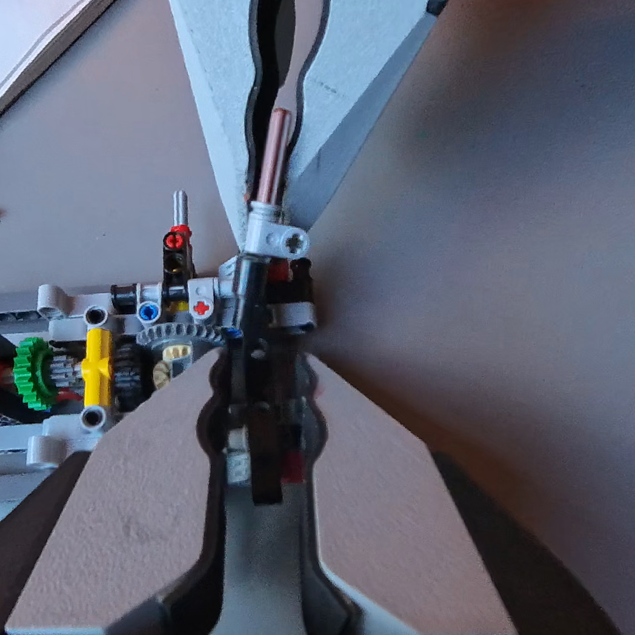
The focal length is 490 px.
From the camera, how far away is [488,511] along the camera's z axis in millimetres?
81

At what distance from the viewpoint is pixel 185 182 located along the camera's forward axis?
204mm

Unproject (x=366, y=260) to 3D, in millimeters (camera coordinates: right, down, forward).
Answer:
(16, -18, 188)

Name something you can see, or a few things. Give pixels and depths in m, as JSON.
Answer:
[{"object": "black beam", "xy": [260, 419], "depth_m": 0.127}, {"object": "axle", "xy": [275, 155], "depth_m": 0.126}, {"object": "connector", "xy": [275, 234], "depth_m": 0.126}, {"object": "brick-built chassis", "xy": [93, 363], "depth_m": 0.137}]

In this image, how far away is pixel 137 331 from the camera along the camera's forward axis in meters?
0.150

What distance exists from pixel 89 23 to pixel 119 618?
0.879ft

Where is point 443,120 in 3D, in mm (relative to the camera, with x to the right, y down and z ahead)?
(48, -75, 219)

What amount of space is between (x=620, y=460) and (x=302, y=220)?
0.399 ft

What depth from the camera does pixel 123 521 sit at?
0.072 meters

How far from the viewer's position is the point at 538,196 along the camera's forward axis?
20.2 cm

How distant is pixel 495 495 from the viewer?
150 millimetres

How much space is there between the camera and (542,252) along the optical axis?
191mm

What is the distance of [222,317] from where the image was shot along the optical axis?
6.01 inches
